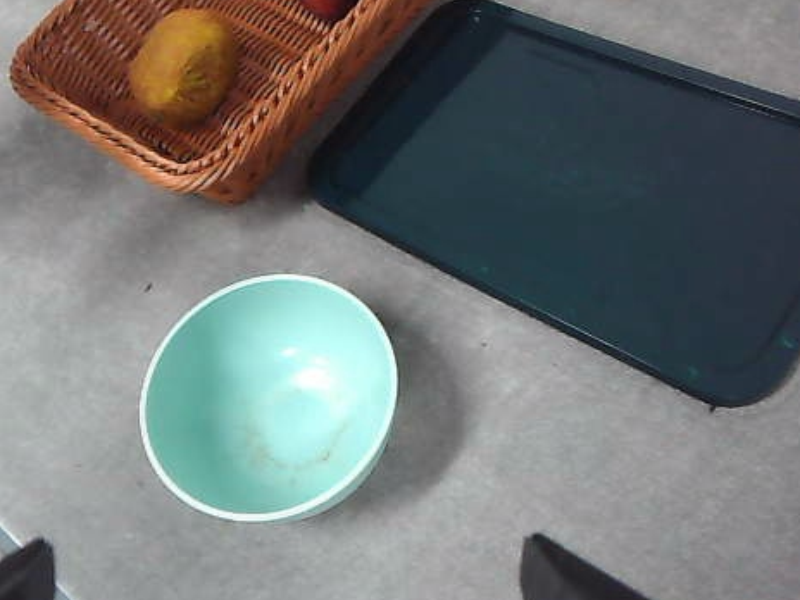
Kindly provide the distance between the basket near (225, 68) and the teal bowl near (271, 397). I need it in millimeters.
About 204 mm apart.

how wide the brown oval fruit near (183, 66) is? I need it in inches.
Just about 2.2 in.

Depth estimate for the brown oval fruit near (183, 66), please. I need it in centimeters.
I'd estimate 44.8 cm.

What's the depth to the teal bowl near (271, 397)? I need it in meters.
Roughly 0.399 m.

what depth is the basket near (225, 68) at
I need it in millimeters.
That's 460 mm.

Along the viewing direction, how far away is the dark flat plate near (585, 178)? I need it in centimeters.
It's roughly 40.2 cm from the lens.

